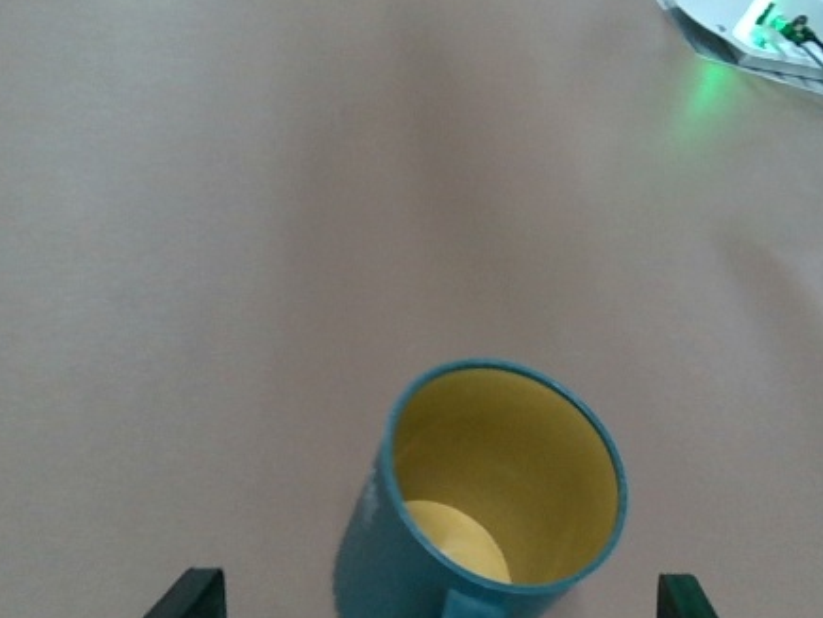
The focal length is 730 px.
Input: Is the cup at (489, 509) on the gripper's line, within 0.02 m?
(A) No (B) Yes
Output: A
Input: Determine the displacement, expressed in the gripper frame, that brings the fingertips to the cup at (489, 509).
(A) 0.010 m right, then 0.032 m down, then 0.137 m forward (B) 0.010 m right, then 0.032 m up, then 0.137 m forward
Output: A
